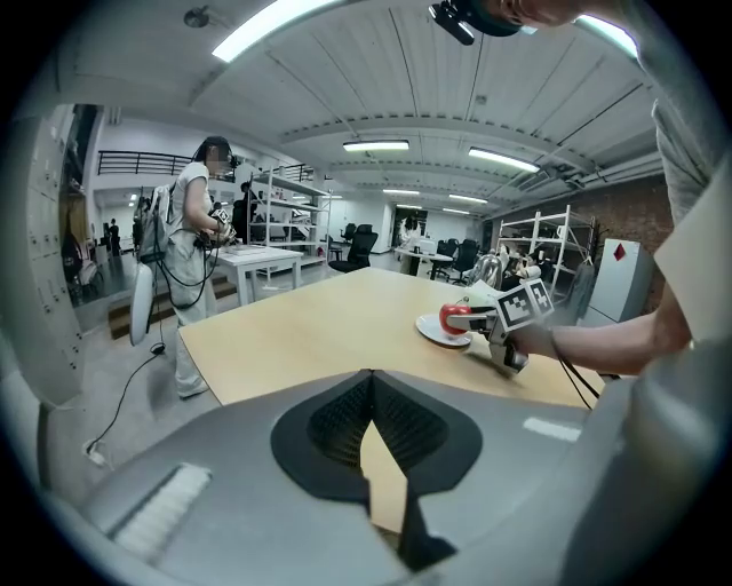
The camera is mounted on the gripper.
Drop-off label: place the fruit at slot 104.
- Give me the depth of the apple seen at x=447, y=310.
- approx. 37 cm
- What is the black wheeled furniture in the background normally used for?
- Sitting on
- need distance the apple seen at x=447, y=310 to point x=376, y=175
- approx. 549 cm
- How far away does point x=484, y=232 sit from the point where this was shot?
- approx. 477 cm
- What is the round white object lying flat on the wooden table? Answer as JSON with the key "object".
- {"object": "plate"}
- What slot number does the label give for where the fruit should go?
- Slot 104
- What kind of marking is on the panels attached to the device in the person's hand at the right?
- Black and white square markers
